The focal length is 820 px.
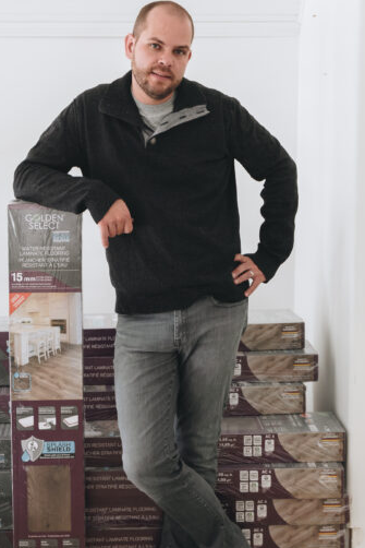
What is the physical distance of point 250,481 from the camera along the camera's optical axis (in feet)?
7.50

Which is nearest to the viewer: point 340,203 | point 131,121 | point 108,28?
point 131,121

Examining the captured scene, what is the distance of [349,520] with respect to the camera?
2346mm

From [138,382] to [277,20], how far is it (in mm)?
1499

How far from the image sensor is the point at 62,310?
6.70 feet

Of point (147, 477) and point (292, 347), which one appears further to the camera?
point (292, 347)

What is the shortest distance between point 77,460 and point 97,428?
218 millimetres

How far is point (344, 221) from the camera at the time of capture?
90.8 inches

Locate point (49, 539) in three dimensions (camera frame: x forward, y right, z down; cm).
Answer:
(214, -33, 66)

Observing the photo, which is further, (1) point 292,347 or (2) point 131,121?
(1) point 292,347

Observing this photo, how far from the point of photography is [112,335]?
236 cm

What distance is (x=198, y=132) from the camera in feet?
6.58

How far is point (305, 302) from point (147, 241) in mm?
1062

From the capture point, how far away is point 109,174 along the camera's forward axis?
6.61 feet

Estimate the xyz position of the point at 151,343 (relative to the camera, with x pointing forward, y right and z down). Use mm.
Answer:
(2048, -76, 167)

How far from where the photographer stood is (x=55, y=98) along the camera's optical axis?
294 cm

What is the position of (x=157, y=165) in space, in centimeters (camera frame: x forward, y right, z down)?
(199, -6, -27)

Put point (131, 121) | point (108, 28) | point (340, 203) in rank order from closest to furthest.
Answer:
point (131, 121) → point (340, 203) → point (108, 28)

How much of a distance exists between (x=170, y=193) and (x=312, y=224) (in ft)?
2.87

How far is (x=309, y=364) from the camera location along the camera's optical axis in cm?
243

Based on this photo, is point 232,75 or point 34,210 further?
point 232,75

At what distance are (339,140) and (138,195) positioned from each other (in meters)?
0.68

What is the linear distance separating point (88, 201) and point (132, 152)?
0.56 feet
